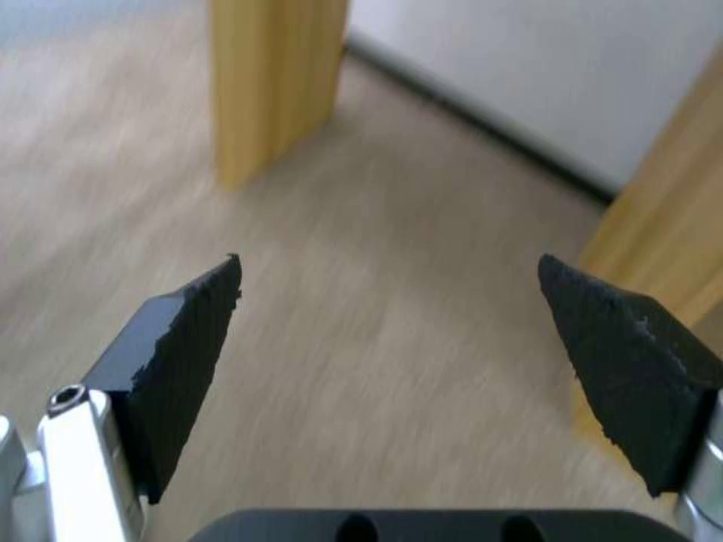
is the surface at column 333, row 279 further away than 100 centimetres from cam -> No
Can you tell how far the surface at column 543, row 242 is from the camera (centimetres)? Round it. Say it as you would aloud. -> Seventy-three centimetres
Work out which of the surface at column 357, row 453 and the surface at column 284, row 140 is closer to the camera. -> The surface at column 357, row 453
camera to the surface at column 620, row 489 distance pls
Answer in centimetres. Round it. Say it as you would aloud. -> Forty-eight centimetres
Which is nearest the camera out of the surface at column 218, row 117 and the surface at column 467, row 142? -> The surface at column 218, row 117
Can you estimate how far the surface at column 333, row 279 is from the surface at column 620, row 489 (centimetres)? Round it. Say it as you would aloud. -> Forty-six centimetres
